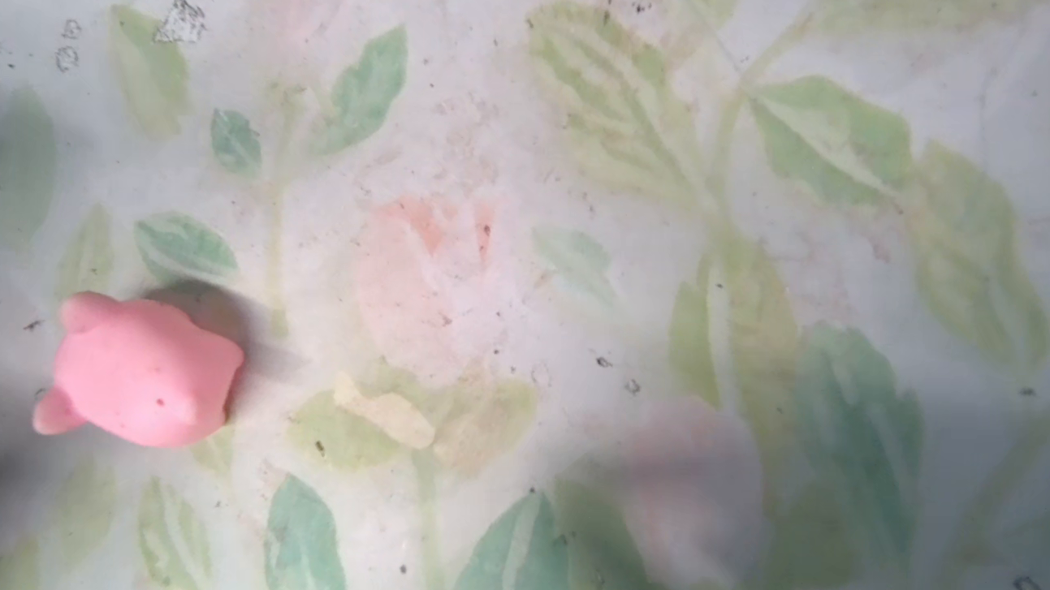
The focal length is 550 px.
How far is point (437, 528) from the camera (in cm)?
13.4
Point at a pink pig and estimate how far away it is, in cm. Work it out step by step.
Pixel: (144, 373)
Edge pixels: (131, 441), (150, 300)
Apparent size = √((150 - 131)² + (441 - 300)²) = 142 px
True size ≈ 3.2 cm
Distance = focal length · true size / apparent size = 550 · 3.2 / 142 = 12.4 cm
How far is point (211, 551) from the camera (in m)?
0.147
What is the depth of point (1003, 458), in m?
0.110
